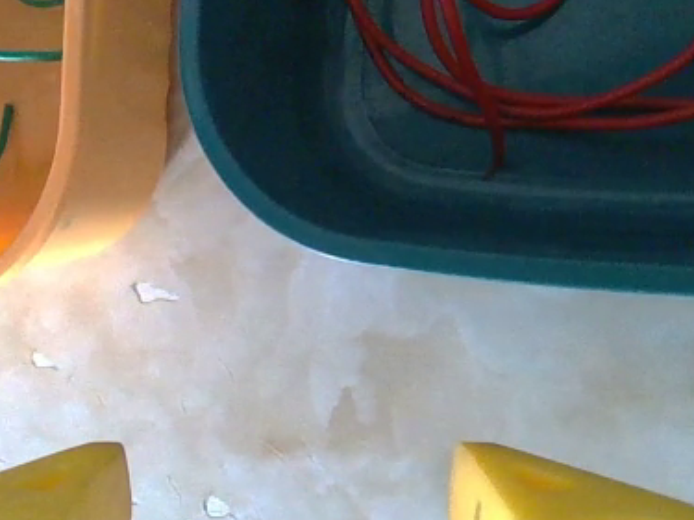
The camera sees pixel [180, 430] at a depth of 24 centimetres.
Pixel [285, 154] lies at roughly 19 centimetres from the camera.
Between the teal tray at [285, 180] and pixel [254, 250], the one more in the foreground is the teal tray at [285, 180].
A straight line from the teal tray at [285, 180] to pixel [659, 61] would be 10 centimetres long.
